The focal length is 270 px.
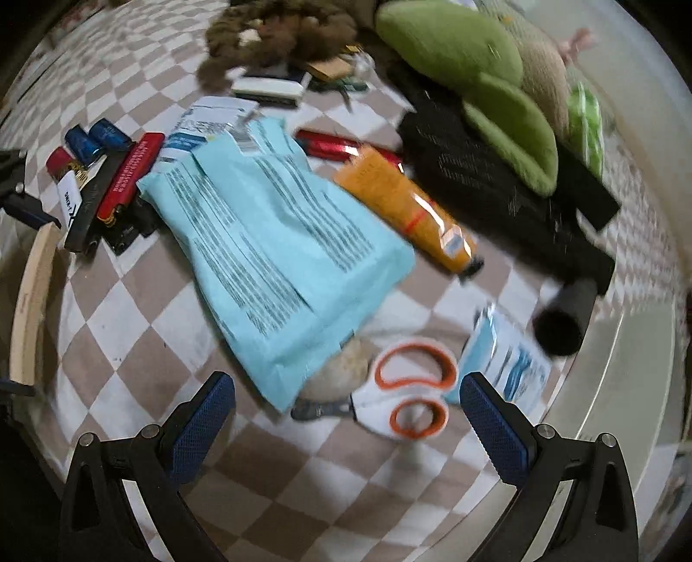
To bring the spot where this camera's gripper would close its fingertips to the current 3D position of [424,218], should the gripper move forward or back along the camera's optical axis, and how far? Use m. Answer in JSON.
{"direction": "forward", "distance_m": 0.027}

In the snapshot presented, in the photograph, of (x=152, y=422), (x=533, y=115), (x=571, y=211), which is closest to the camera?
(x=152, y=422)

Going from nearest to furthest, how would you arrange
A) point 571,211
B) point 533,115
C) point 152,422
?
point 152,422 → point 533,115 → point 571,211

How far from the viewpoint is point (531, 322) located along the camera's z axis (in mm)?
181

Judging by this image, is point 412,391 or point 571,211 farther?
point 571,211

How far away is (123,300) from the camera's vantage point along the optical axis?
11.7cm

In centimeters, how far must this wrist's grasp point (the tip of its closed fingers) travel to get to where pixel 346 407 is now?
2.5

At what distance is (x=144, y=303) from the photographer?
12.1 centimetres

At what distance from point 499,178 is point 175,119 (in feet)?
0.856

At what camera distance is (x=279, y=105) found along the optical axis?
169 mm

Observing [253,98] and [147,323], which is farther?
[253,98]

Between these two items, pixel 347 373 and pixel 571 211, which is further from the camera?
pixel 571 211

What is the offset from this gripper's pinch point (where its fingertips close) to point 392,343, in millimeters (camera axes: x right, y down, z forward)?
(24, -10, 20)

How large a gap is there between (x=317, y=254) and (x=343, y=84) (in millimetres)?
180

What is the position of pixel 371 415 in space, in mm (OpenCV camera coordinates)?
(12, 65, 137)

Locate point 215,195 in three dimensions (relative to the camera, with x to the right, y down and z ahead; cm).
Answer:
(-6.3, -4.8, 10.9)

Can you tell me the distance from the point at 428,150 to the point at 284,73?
138mm

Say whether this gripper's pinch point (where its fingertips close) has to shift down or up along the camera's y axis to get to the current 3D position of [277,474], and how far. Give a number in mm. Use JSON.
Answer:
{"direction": "down", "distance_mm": 61}

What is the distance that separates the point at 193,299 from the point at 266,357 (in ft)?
0.199

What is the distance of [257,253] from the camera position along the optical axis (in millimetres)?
114

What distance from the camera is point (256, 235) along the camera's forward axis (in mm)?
115

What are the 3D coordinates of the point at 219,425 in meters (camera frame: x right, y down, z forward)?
(-0.053, 0.053, 0.092)

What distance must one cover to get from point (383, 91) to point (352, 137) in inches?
3.39

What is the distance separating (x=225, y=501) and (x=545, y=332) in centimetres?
26.0

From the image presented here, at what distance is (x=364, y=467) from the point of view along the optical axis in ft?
0.436

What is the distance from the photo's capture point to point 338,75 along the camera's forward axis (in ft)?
0.558

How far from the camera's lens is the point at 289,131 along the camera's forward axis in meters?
0.165
